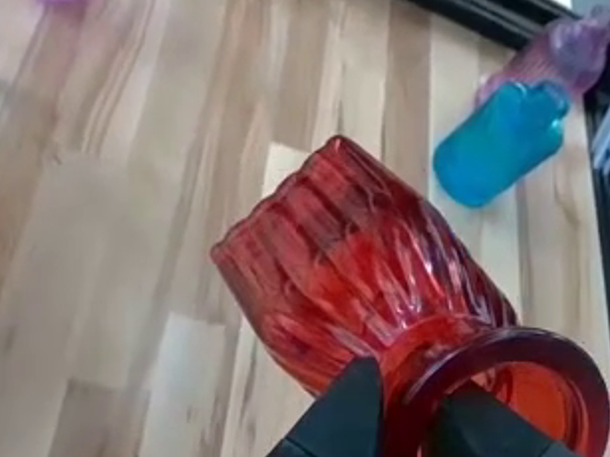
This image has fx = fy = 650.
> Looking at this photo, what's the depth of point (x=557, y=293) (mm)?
519 mm
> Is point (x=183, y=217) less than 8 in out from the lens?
no
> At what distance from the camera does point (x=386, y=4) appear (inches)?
23.2 in
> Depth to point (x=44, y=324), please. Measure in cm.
35.4 cm
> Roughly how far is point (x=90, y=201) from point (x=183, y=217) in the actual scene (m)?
0.056 m
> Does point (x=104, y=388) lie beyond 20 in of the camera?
no
